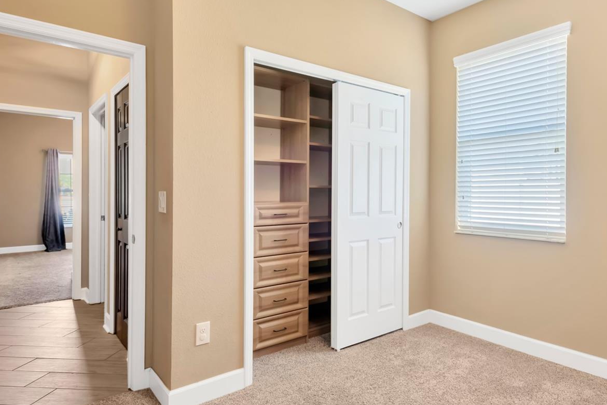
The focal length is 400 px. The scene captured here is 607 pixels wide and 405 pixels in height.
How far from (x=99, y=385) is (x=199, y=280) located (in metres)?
1.02

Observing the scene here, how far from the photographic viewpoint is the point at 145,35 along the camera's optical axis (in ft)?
8.24

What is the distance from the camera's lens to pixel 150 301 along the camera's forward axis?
8.42 feet

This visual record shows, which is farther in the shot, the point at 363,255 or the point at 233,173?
the point at 363,255

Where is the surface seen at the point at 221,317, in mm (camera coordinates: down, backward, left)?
(687, -2472, 480)

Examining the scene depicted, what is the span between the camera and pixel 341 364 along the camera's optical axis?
283 cm

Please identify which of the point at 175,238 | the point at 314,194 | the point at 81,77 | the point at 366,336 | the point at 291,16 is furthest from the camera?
the point at 81,77

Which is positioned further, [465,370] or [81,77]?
[81,77]

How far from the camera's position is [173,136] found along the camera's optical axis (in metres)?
2.27

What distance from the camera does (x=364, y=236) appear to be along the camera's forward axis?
3179 mm

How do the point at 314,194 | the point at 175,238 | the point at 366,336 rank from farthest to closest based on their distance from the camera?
the point at 314,194 > the point at 366,336 > the point at 175,238

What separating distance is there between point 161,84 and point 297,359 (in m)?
2.07

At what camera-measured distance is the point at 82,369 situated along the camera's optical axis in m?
2.92

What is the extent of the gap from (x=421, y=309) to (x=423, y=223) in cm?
78

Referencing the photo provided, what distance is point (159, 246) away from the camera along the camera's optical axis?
2480 mm

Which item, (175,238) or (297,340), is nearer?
(175,238)

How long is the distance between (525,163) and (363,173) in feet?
4.04

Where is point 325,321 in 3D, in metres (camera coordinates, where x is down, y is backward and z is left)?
(1.05, -3.57, -0.20)

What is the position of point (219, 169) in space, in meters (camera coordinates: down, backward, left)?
(-0.20, -2.43, 0.49)

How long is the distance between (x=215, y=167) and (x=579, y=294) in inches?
101

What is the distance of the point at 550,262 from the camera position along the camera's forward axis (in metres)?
2.74

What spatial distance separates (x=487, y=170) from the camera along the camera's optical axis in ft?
10.3

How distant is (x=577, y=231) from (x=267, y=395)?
2303 millimetres
